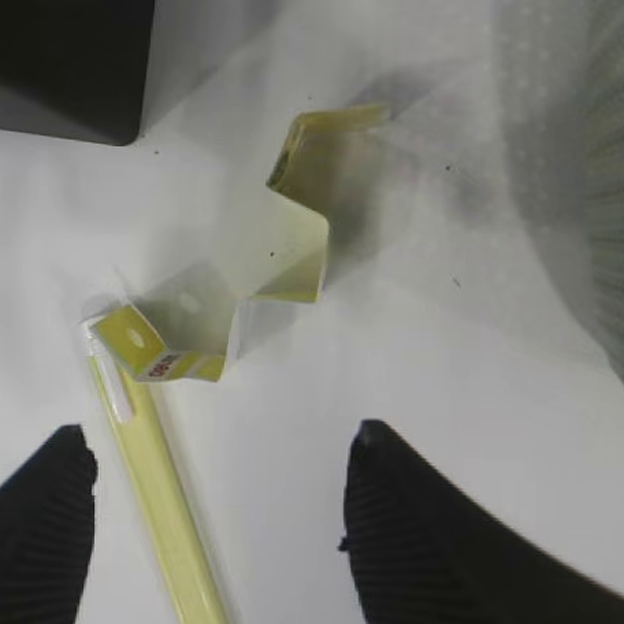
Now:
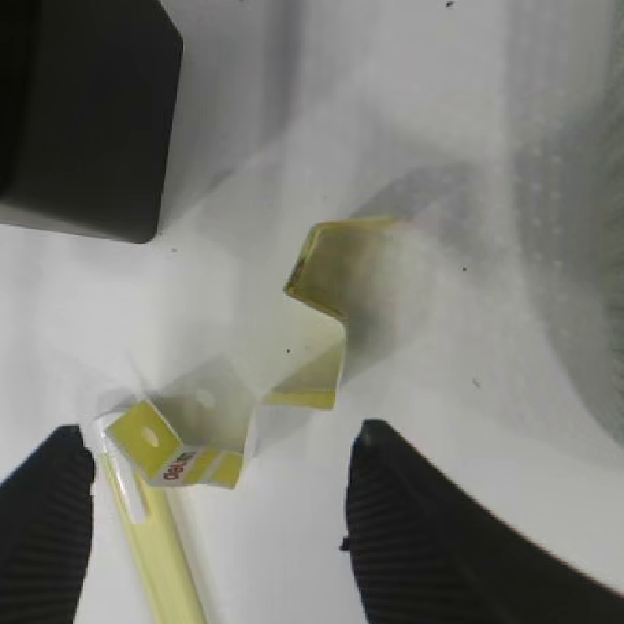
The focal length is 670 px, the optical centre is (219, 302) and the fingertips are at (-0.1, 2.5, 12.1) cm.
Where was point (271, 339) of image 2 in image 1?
[254, 239]
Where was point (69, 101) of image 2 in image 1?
out of view
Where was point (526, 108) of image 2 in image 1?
[514, 2]
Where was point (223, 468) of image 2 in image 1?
[207, 366]
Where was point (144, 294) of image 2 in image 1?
[126, 199]
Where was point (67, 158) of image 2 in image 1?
[44, 34]
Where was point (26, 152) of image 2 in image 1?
out of view
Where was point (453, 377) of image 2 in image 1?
[435, 277]
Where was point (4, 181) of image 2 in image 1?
out of view
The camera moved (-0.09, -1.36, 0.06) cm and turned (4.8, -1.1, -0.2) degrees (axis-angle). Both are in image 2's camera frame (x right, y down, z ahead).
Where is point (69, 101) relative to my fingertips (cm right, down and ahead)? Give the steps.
Match in image 1: out of view, so can't triangulate
Depth ≈ 14.8 cm
Right of the camera = (x − centre x) × depth / focal length = (69 − 219) × 14.8 / 670 = -3.3 cm
Down from the camera = (y − centre y) × depth / focal length = (101 − 302) × 14.8 / 670 = -4.4 cm
From the fingertips = (right, down, depth) − fingertips = (-3.3, -4.4, 14.8) − (-0.1, 2.5, 12.1) = (-3.2, -6.9, 2.7) cm
Would closing now pinch that exact spot? no
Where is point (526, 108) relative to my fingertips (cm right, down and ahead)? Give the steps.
Match in image 1: (514, 2)
Lens distortion: small
Corrected for the turn = (514, 2) rotated by (-4.8, 1.1, 0.2) degrees = (520, 66)
Shift in y = 66 − 108 = -42 px
Pixels from centre = 66 − 302 = -236 px
Depth = (focal length × move down − pixels from centre × move ahead) / shift = (670 × (-1.36) − (-236) × 0.06) / (-42) = (-911.2 − (-14.16)) / (-42) = -897.04 / (-42) = 21.4 cm
Right of the camera = (x − centre x) × depth / focal length = (526 − 219) × 21.4 / 670 = 9.8 cm
Down from the camera = (y − centre y) × depth / focal length = (108 − 302) × 21.4 / 670 = -6.2 cm
From the fingertips = (right, down, depth) − fingertips = (9.8, -6.2, 21.4) − (-0.1, 2.5, 12.1) = (9.9, -8.7, 9.3) cm
Would closing now pinch that exact spot? no
